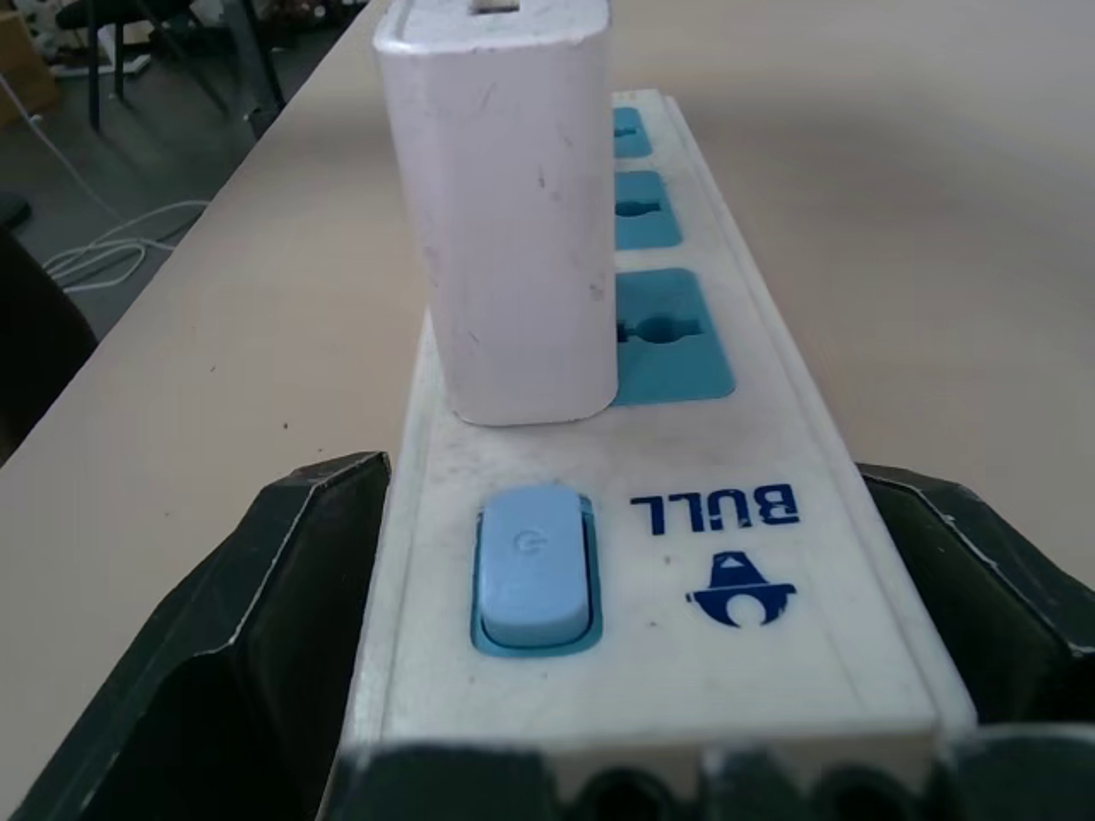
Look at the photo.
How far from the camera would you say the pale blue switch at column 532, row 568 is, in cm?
6.8
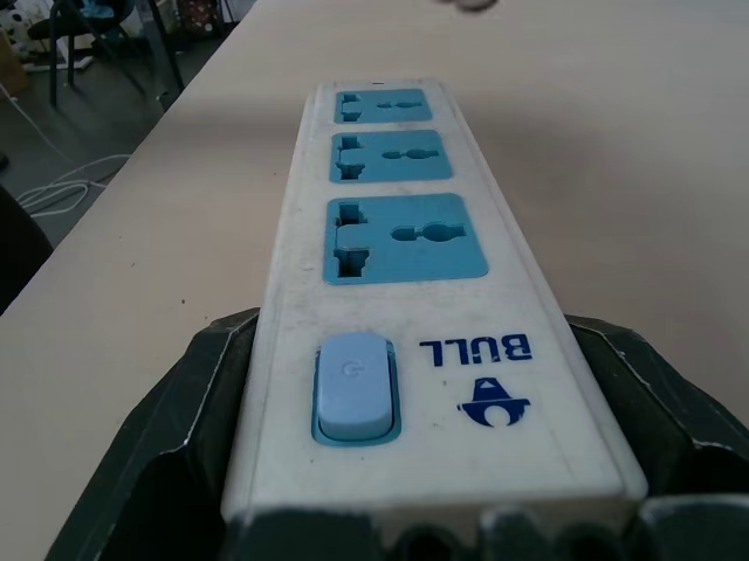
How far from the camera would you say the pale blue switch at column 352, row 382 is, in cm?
6.6
